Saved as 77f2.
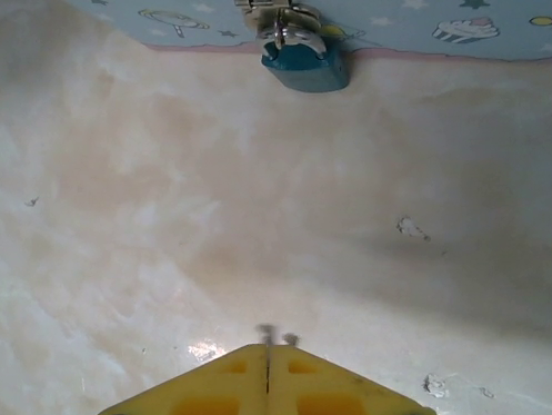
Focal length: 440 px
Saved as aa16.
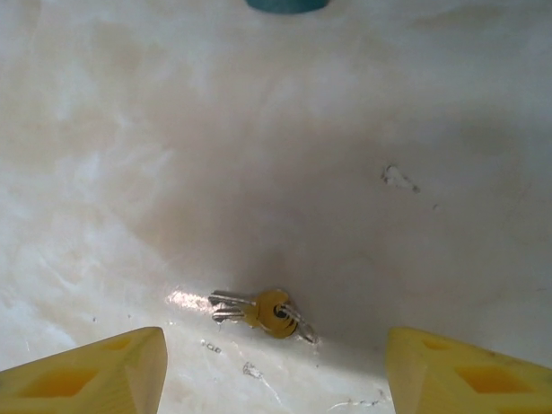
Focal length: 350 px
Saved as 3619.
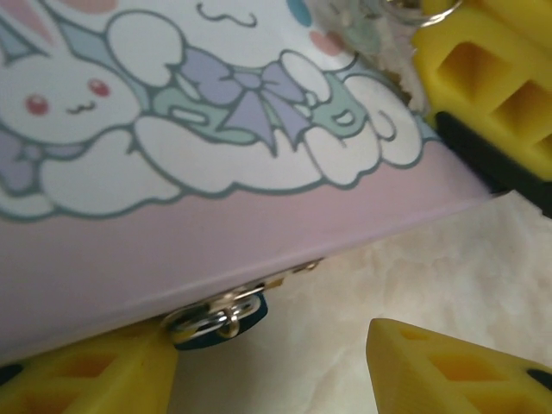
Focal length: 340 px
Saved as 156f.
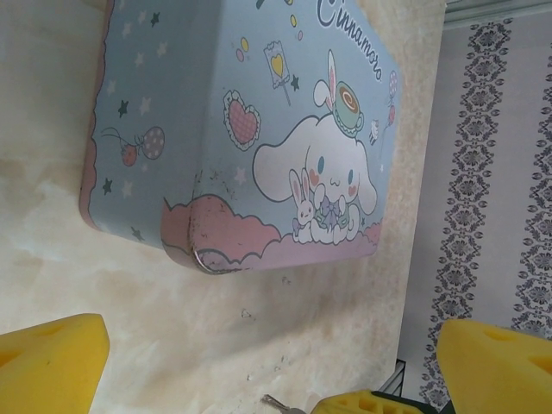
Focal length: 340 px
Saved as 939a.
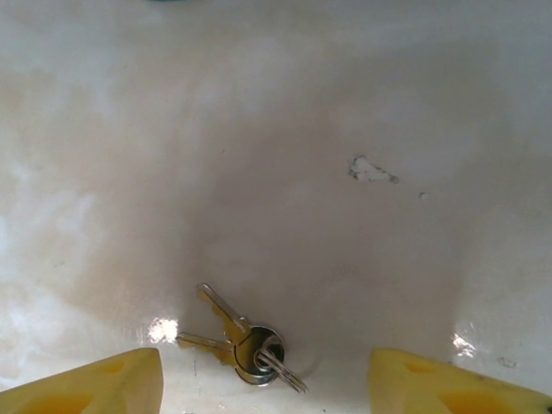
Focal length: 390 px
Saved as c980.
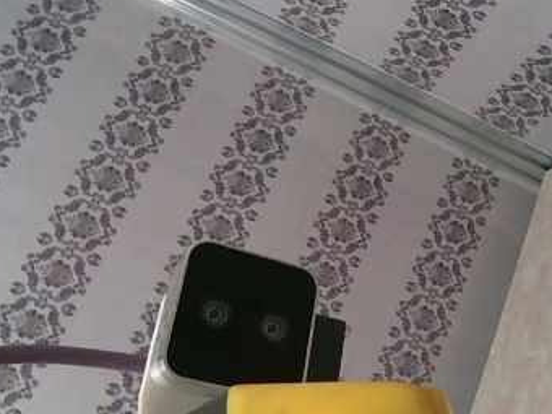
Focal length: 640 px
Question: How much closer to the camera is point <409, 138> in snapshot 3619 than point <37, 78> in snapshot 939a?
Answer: 3.8 cm

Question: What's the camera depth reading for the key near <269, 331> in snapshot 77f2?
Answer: about 17.1 cm

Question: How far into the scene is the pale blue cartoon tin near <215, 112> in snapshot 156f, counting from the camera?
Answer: about 10.0 cm

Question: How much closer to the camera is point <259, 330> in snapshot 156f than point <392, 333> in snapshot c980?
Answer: 48.3 cm

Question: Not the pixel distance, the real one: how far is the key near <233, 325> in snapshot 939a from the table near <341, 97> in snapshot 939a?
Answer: about 6.5 cm

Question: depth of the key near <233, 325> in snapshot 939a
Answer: about 10.5 cm

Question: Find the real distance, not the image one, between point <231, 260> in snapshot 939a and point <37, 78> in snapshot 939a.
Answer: about 7.3 cm

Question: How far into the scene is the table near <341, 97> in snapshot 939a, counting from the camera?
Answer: about 9.4 cm

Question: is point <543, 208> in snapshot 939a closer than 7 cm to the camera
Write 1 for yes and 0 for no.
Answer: 0

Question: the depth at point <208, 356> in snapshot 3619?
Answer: about 10.6 cm

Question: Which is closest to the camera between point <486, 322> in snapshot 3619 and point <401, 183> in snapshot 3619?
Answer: point <401, 183> in snapshot 3619

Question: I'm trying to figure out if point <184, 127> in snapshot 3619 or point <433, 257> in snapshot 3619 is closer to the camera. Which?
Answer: point <184, 127> in snapshot 3619

